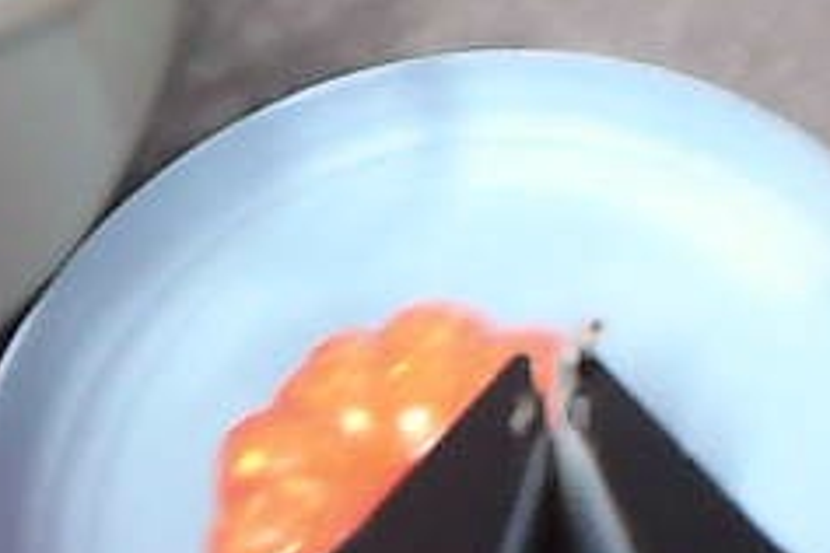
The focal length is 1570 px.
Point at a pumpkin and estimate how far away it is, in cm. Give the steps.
Pixel: (334, 446)
Opposite edges: (210, 539), (489, 321)
Size in the image = √((489 − 210)² + (539 − 321)²) = 354 px
Physical size ≈ 6.0 cm
Distance = focal length × physical size / size in the image = 1570 × 6.0 / 354 = 26.6 cm
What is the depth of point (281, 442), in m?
0.272
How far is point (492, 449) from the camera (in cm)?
10.8
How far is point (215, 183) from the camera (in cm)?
35.6
